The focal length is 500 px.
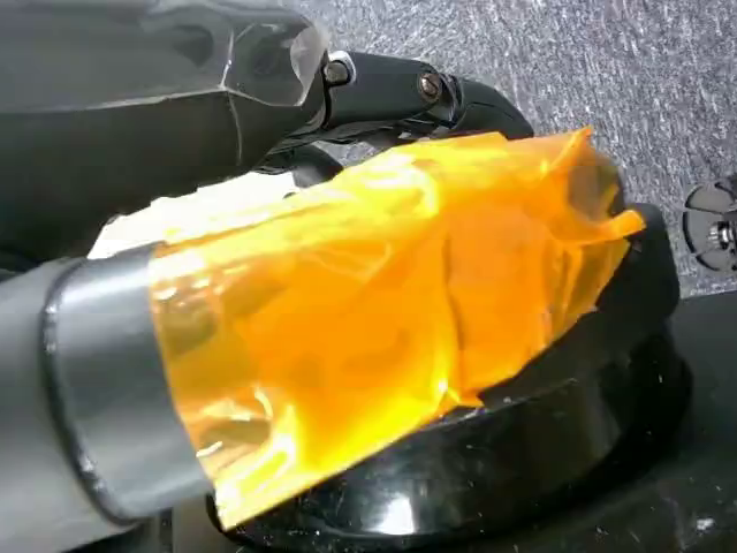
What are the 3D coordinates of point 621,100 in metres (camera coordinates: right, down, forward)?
(0.221, -0.154, 0.415)

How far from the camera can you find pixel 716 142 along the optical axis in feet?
1.213

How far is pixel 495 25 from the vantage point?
0.471 m

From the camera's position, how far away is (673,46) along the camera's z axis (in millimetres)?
373

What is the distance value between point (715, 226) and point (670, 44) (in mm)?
149

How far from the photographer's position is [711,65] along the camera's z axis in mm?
358

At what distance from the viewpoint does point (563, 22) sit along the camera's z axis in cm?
42.8

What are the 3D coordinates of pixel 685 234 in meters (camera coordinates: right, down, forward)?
(0.271, -0.036, 0.401)

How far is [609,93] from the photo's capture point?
420 millimetres

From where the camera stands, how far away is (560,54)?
440mm

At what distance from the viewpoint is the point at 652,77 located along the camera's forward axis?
391 millimetres

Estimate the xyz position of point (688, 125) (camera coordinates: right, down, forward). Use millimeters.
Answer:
(260, -123, 382)

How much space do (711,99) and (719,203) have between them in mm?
81

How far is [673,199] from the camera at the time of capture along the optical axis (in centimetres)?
40.6

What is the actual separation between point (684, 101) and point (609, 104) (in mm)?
61
